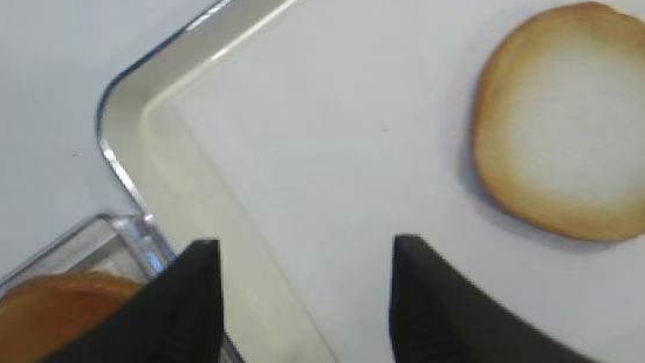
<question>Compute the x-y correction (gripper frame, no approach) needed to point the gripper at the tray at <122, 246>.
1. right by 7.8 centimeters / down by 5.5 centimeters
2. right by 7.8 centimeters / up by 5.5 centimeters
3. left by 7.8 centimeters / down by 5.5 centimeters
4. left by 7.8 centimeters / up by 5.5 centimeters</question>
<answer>3. left by 7.8 centimeters / down by 5.5 centimeters</answer>
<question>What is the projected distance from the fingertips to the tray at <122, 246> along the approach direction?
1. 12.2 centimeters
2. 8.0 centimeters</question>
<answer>1. 12.2 centimeters</answer>
